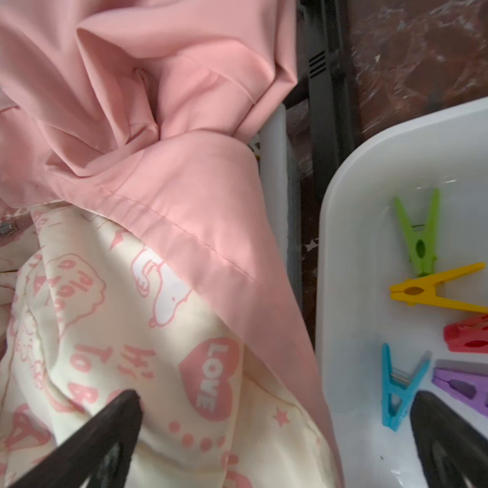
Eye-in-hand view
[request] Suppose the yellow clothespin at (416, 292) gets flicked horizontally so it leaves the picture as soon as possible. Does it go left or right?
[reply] right
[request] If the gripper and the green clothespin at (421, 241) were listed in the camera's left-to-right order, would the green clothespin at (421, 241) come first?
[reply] no
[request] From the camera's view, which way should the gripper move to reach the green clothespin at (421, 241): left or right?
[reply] right
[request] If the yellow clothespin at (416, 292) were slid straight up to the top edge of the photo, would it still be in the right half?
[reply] yes
